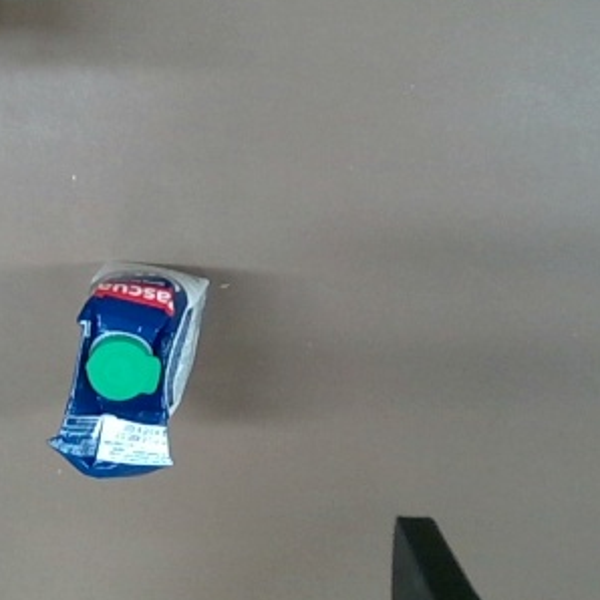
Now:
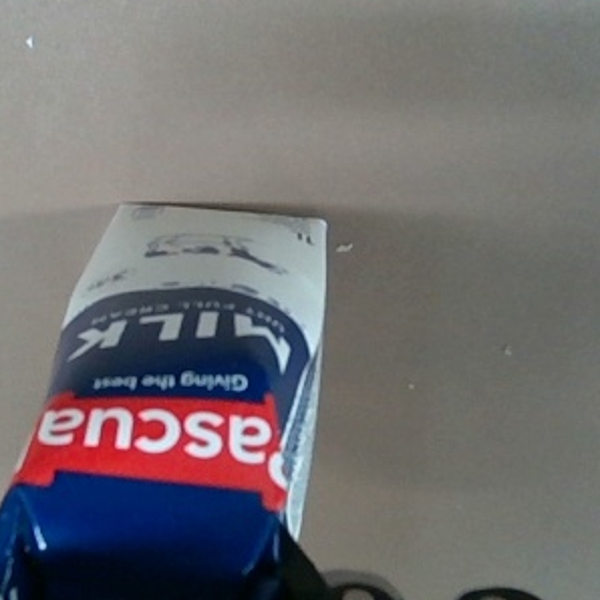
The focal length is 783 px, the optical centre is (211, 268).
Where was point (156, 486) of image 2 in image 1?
[128, 307]
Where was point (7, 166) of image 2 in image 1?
[55, 237]
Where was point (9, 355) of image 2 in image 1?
[45, 339]
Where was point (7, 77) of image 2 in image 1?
[60, 193]
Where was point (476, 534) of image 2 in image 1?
[299, 456]
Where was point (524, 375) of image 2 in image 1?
[319, 359]
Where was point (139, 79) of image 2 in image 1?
[125, 197]
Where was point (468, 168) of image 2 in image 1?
[285, 247]
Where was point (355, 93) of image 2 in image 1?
[229, 209]
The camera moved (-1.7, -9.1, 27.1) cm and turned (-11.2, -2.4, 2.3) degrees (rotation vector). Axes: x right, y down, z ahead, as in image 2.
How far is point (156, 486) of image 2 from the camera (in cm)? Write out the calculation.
Match in image 1: (128, 307)
Lens distortion: small
With the camera's turn undone = (128, 307) rotated by (11.2, 2.4, -2.3) degrees = (159, 156)
Disparity in y = 156 - 486 = -330 px
Pixels from centre = 156 - 268 = -112 px
Depth = (focal length * move down - pixels from centre * move ahead) / disparity = (783 * (-9.1) - (-112) * 27.1) / (-330) = (-7125.3 - (-3035.2)) / (-330) = -4090.1 / (-330) = 12.4 cm
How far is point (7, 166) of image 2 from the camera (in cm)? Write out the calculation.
Match in image 1: (55, 237)
Lens distortion: small
With the camera's turn undone = (55, 237) rotated by (11.2, 2.4, -2.3) degrees = (81, 87)
Disparity in y = 87 - 166 = -79 px
Pixels from centre = 87 - 268 = -181 px
Depth = (focal length * move down - pixels from centre * move ahead) / disparity = (783 * (-9.1) - (-181) * 27.1) / (-79) = (-7125.3 - (-4905.1)) / (-79) = -2220.2 / (-79) = 28.1 cm
